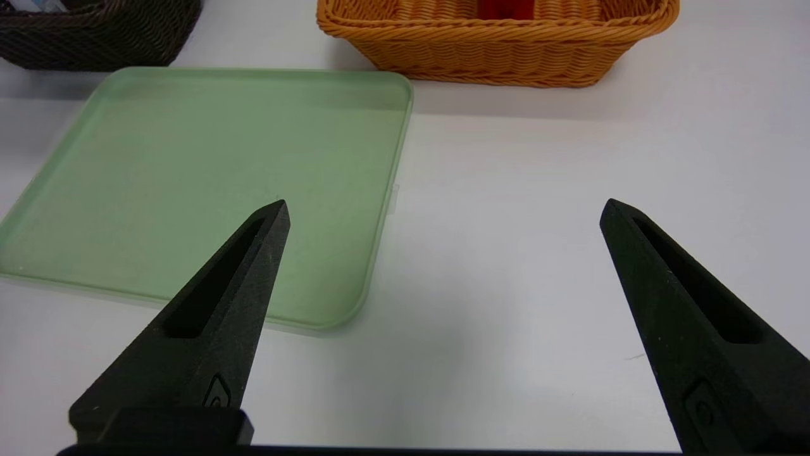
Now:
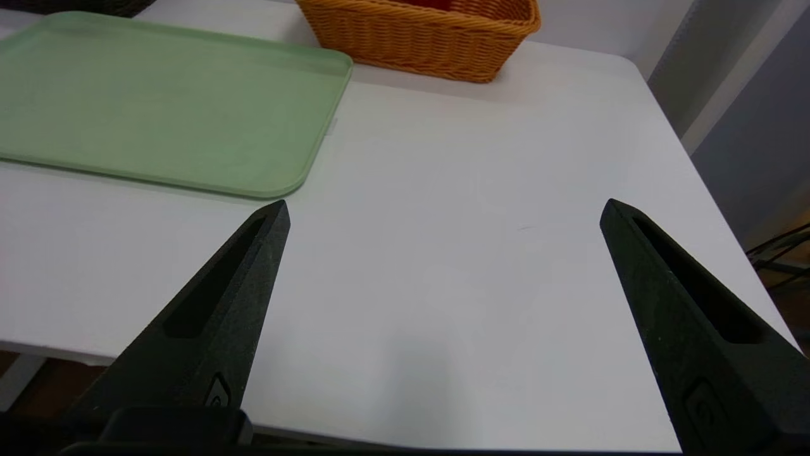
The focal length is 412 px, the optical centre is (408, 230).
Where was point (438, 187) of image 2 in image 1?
[525, 289]
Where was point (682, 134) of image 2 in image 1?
out of view
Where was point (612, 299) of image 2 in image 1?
out of view
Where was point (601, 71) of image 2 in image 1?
[774, 23]
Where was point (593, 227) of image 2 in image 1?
hidden
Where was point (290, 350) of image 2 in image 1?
out of view
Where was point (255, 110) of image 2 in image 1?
[308, 185]
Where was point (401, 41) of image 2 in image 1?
[471, 57]
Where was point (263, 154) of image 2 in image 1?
[321, 254]
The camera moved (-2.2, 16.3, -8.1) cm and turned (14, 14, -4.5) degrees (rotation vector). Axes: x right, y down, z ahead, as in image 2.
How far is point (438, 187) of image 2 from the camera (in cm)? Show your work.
Match in image 1: (525, 289)
Lens distortion: small
With the camera's turn undone = (525, 289) rotated by (-14, -14, 4.5) degrees = (416, 399)
Shift in y = 399 - 187 = 212 px
Pixels from centre = 399 - 230 = 169 px
Depth = (focal length * move down - pixels from centre * move ahead) / shift = (412 * 16.3 - 169 * (-8.1)) / 212 = (6715.6 - (-1368.9)) / 212 = 8084.5 / 212 = 38.1 cm
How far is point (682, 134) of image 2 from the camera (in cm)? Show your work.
Match in image 1: out of view, so can't triangulate
Depth ≈ 66.0 cm
